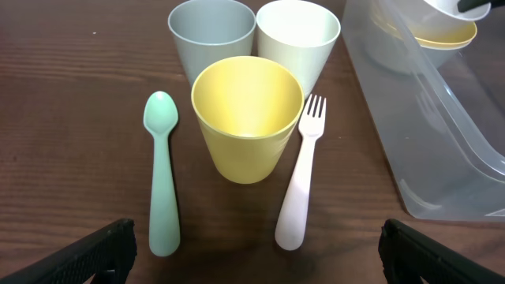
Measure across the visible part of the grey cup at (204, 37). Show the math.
Real span ≈ 7.4 cm
Opposite edges: (176, 48), (255, 17)
Span in pixels = √((255 - 176)² + (48 - 17)²) = 85 px
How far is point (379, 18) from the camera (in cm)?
23.7
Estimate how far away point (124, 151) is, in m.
0.236
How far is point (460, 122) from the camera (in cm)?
14.9
